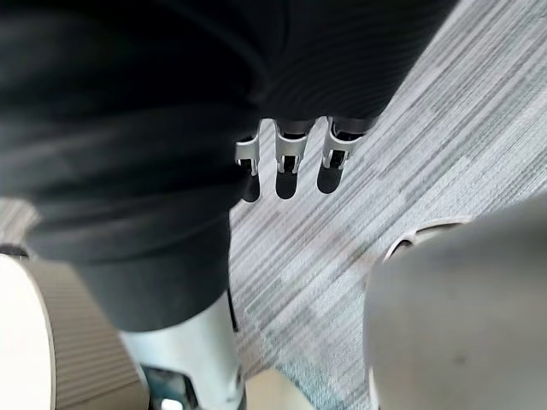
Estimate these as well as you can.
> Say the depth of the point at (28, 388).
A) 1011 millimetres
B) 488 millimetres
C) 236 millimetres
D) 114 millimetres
B) 488 millimetres
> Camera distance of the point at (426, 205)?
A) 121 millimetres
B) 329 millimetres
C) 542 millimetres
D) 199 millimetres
C) 542 millimetres
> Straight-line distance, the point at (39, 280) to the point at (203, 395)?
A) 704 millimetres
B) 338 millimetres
A) 704 millimetres
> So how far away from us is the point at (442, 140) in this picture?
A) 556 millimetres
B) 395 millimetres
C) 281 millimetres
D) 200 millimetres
A) 556 millimetres
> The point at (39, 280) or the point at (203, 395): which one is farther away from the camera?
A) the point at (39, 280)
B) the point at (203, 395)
A) the point at (39, 280)
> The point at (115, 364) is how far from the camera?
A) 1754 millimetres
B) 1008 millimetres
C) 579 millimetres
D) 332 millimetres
C) 579 millimetres
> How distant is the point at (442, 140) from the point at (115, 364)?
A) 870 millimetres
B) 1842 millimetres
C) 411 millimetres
A) 870 millimetres
